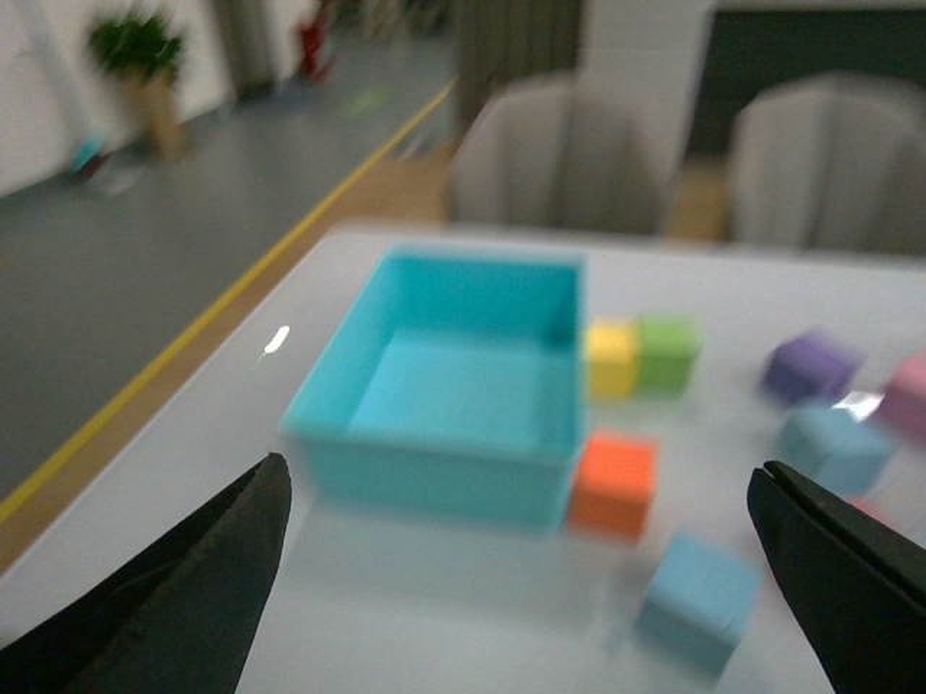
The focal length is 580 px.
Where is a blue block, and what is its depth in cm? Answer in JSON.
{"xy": [844, 454], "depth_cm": 46.8}
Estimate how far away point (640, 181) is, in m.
0.985
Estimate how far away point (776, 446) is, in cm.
55.1
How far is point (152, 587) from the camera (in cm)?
6.7
